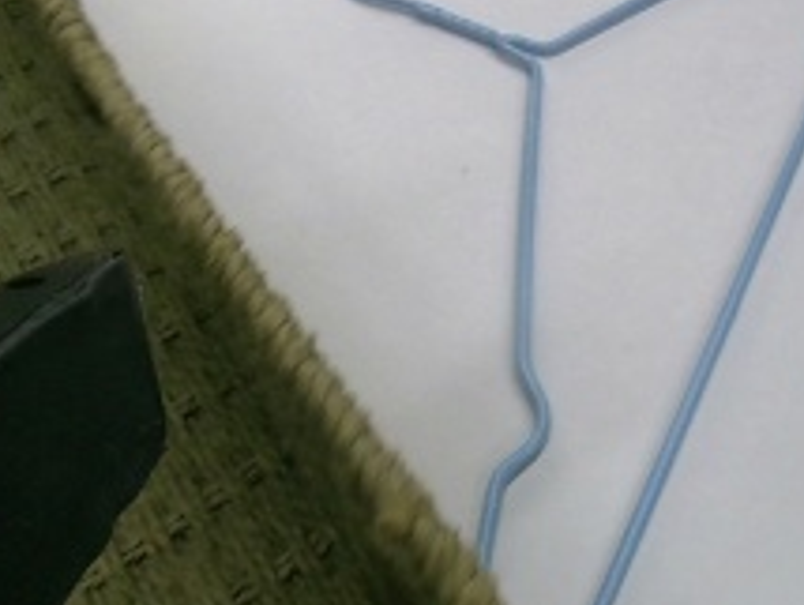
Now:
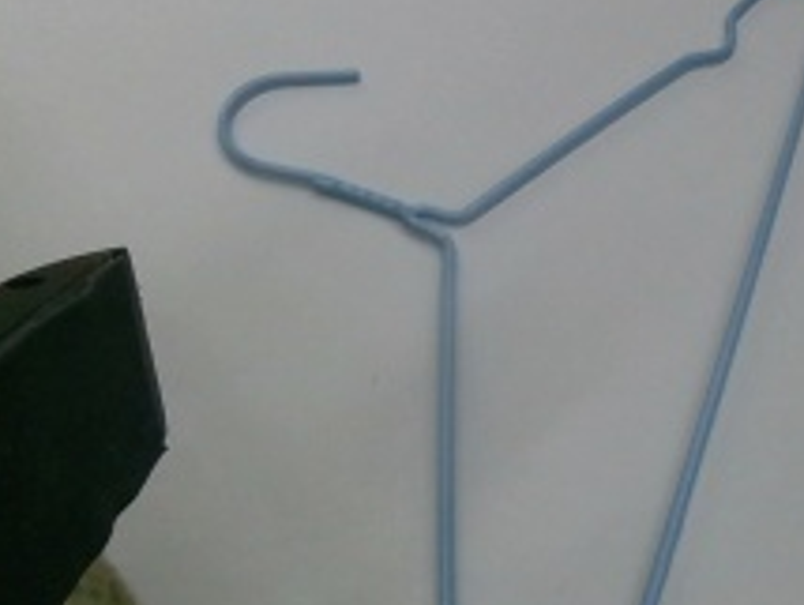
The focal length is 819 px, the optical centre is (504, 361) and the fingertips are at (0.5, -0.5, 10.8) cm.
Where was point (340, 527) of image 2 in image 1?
[428, 281]
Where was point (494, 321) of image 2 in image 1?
[574, 134]
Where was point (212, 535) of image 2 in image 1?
[314, 277]
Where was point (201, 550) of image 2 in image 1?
[304, 287]
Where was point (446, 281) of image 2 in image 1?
[532, 99]
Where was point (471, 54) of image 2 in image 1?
out of view
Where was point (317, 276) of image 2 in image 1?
[416, 84]
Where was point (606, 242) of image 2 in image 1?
[680, 81]
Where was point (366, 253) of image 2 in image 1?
[461, 70]
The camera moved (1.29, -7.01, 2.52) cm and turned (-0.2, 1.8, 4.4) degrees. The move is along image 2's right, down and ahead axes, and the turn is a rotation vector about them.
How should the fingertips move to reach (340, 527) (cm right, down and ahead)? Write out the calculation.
Match in image 1: (428, 281)
Lens distortion: small
Corrected for the turn = (428, 281) rotated by (0.2, -1.8, -4.4) degrees = (396, 285)
Disparity in y = 285 - 527 = -242 px
Pixels from centre = 285 - 361 = -76 px
Depth = (focal length * move down - pixels from centre * move ahead) / disparity = (819 * (-7.01) - (-76) * 2.52) / (-242) = (-5741.19 - (-191.52)) / (-242) = -5549.67 / (-242) = 22.9 cm
Right of the camera = (x - centre x) * depth / focal length = (340 - 504) * 22.9 / 819 = -4.6 cm
Down from the camera = (y - centre y) * depth / focal length = (527 - 361) * 22.9 / 819 = 4.6 cm
From the fingertips = (right, down, depth) - fingertips = (-4.6, 4.6, 22.9) - (0.5, -0.5, 10.8) = (-5.1, 5.1, 12.1) cm
Between the fingers? no
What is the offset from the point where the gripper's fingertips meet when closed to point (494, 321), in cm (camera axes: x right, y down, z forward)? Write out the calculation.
Match in image 1: (574, 134)
Lens distortion: small
Corrected for the turn = (574, 134) rotated by (0.2, -1.8, -4.4) degrees = (531, 128)
Disparity in y = 128 - 321 = -193 px
Pixels from centre = 128 - 361 = -233 px
Depth = (focal length * move down - pixels from centre * move ahead) / disparity = (819 * (-7.01) - (-233) * 2.52) / (-193) = (-5741.19 - (-587.16)) / (-193) = -5154.03 / (-193) = 26.7 cm
Right of the camera = (x - centre x) * depth / focal length = (494 - 504) * 26.7 / 819 = -0.3 cm
Down from the camera = (y - centre y) * depth / focal length = (321 - 361) * 26.7 / 819 = -1.3 cm
From the fingertips = (right, down, depth) - fingertips = (-0.3, -1.3, 26.7) - (0.5, -0.5, 10.8) = (-0.8, -0.8, 15.9) cm
Between the fingers? no
